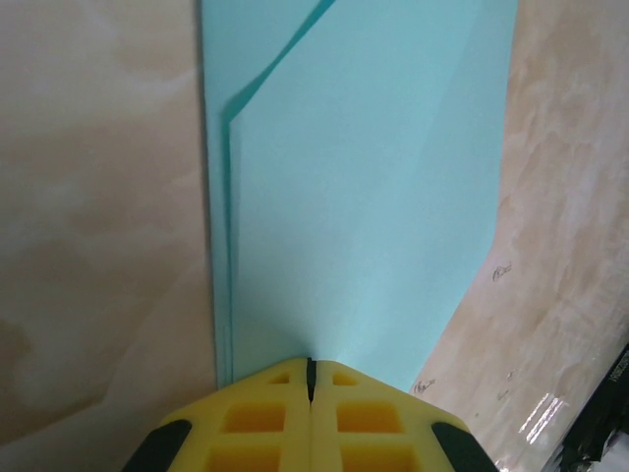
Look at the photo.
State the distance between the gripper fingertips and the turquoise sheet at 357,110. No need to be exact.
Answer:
6cm
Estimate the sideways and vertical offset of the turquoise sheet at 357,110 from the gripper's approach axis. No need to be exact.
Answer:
1cm to the right and 6cm up
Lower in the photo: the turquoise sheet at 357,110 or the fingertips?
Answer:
the fingertips
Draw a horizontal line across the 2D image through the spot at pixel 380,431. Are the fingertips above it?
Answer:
yes
